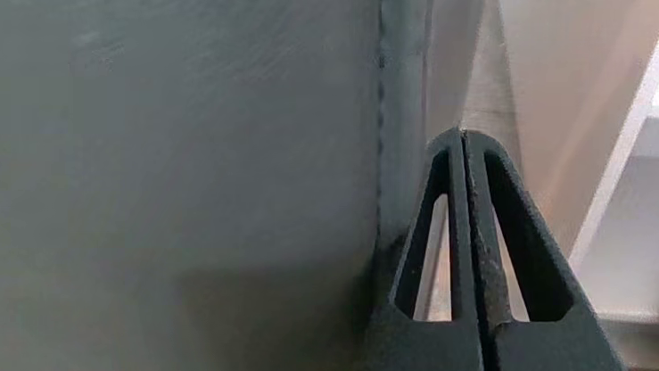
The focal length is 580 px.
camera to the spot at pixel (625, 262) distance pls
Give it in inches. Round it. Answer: About 30in.
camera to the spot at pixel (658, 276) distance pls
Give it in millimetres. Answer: 738mm or so.
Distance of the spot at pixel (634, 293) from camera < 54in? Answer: yes
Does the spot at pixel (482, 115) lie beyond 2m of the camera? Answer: no
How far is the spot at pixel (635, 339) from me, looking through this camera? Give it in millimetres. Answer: Depth: 771mm.
